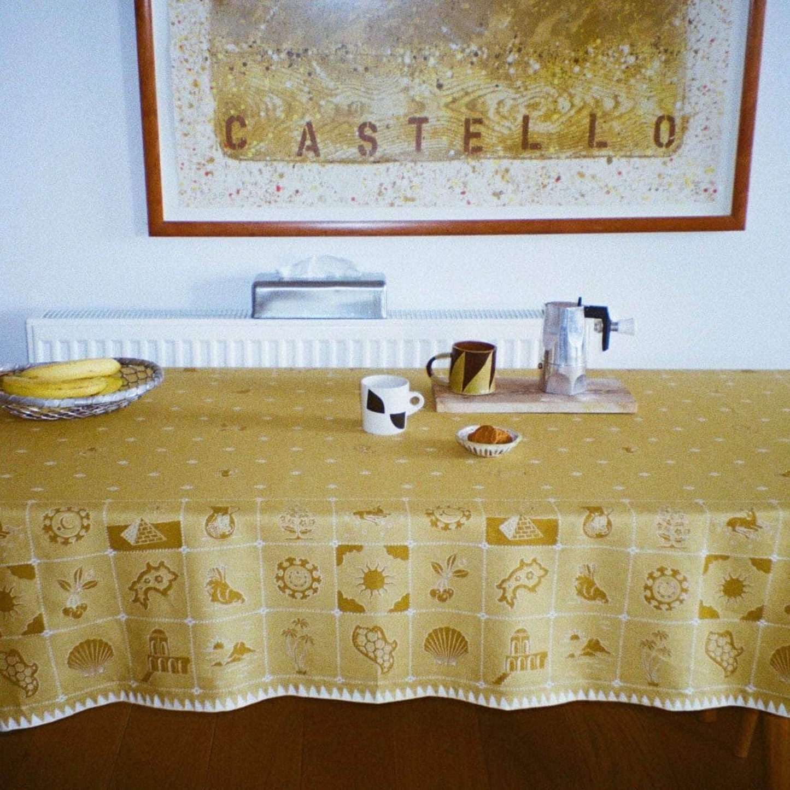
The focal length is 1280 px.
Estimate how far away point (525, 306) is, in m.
2.864
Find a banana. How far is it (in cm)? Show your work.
Location: (72, 369)
Edge pixels: (19, 374), (120, 365)
Size in pixels = √((120 − 19)² + (374 − 365)²) = 101 px
Actual size ≈ 16.2 cm
Depth = focal length × actual size ÷ size in pixels = 1280 × 16.2 ÷ 101 = 205.3 cm
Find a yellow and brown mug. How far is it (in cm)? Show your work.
Location: (468, 367)
Edge pixels: (426, 369), (495, 366)
Size in pixels = √((495 − 426)² + (369 − 366)²) = 69 px
Actual size ≈ 11.6 cm
Depth = focal length × actual size ÷ size in pixels = 1280 × 11.6 ÷ 69 = 215.2 cm
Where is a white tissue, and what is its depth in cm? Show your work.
Location: (319, 269)
Edge pixels: (277, 271), (355, 267)
Size in pixels = √((355 − 277)² + (271 − 267)²) = 78 px
Actual size ≈ 16.9 cm
Depth = focal length × actual size ÷ size in pixels = 1280 × 16.9 ÷ 78 = 277.3 cm
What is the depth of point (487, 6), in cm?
261.6
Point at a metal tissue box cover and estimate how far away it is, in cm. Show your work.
Location: (320, 292)
Edge pixels: (252, 294), (385, 291)
Size in pixels = √((385 − 252)² + (294 − 291)²) = 133 px
Actual size ≈ 28.0 cm
Depth = focal length × actual size ÷ size in pixels = 1280 × 28.0 ÷ 133 = 269.5 cm
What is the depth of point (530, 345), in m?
2.751
